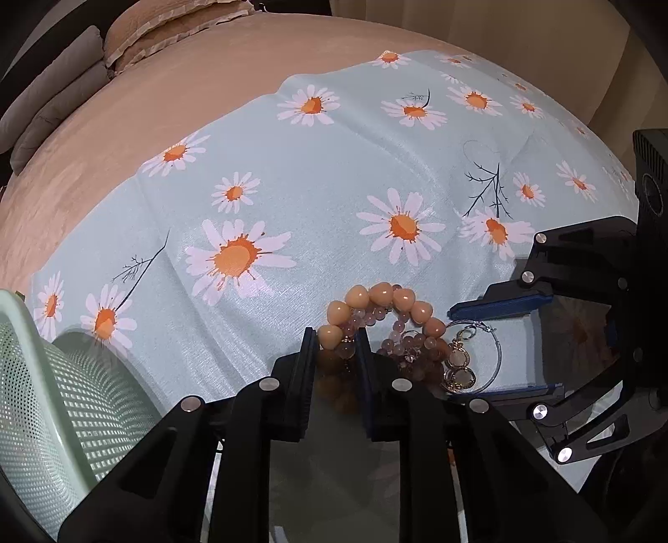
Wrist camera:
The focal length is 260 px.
Q1. What's the camera depth reading for the surface at (435, 77) (cm)?
A1. roughly 23.3 cm

Q2. Let me check the distance from the surface at (241, 393) to the surface at (120, 244). Use cm.
A2. roughly 15.9 cm

Q3. Along the viewing direction, how far away is the surface at (449, 392) (cm)?
A3. roughly 11.2 cm

Q4. Tell me how far into the scene the surface at (120, 244) sits, measured from the camera. Use cm.
A4. roughly 14.3 cm

Q5. camera distance: the surface at (247, 213) less than the surface at (138, 384)?
A5. no

Q6. Estimate the distance from the camera to the surface at (350, 221). Use cm.
A6. roughly 15.3 cm

Q7. Could you estimate how far the surface at (241, 393) is from the camera (cm)?
A7. roughly 7.3 cm

